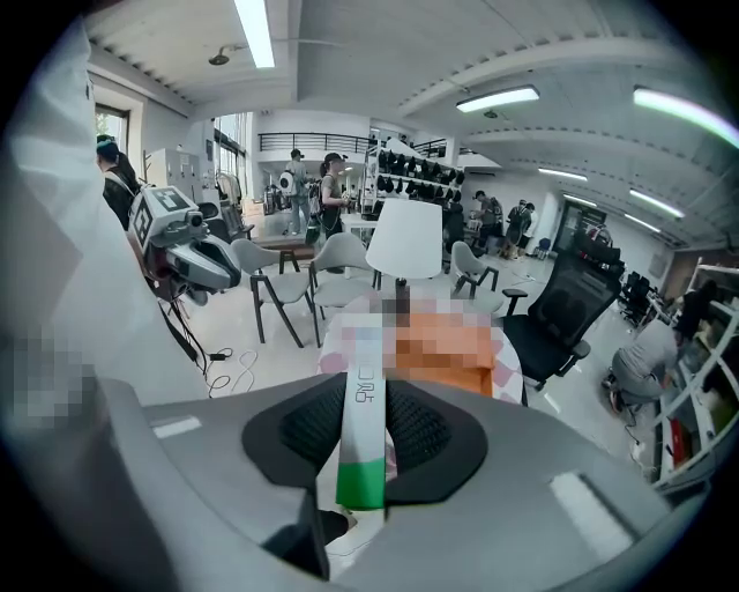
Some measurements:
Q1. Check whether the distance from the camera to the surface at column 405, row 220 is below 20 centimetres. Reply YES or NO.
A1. NO

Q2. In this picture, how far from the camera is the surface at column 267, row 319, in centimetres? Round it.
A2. approx. 152 centimetres

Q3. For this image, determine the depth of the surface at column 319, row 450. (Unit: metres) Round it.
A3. approx. 0.07 metres

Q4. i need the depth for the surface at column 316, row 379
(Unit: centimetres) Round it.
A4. approx. 9 centimetres

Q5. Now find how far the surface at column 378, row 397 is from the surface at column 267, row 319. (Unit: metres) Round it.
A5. approx. 1.75 metres

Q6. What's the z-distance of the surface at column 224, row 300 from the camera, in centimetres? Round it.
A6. approx. 170 centimetres

